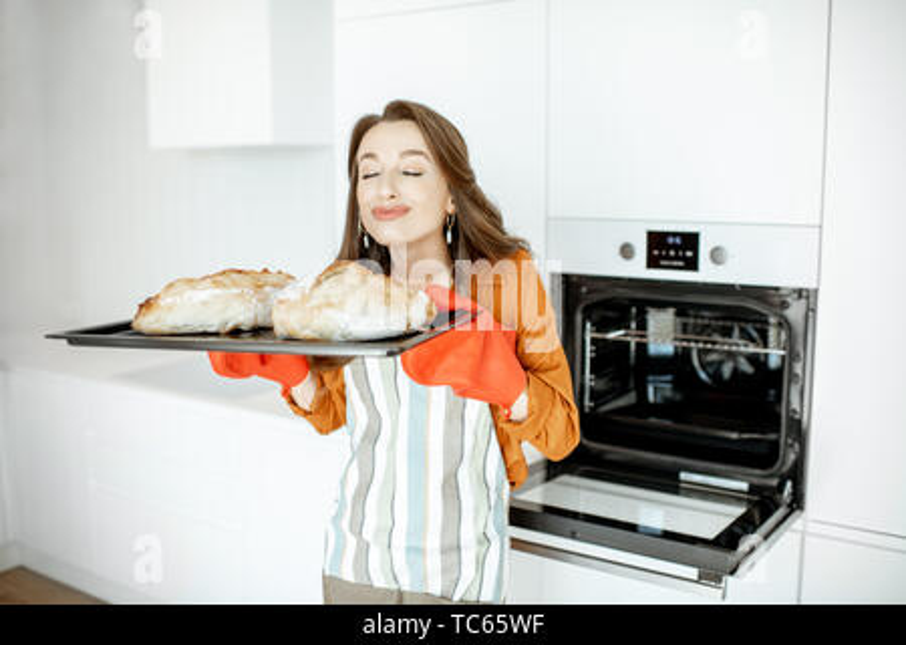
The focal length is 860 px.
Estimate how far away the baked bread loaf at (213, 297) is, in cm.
106.1
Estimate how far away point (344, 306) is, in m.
1.002
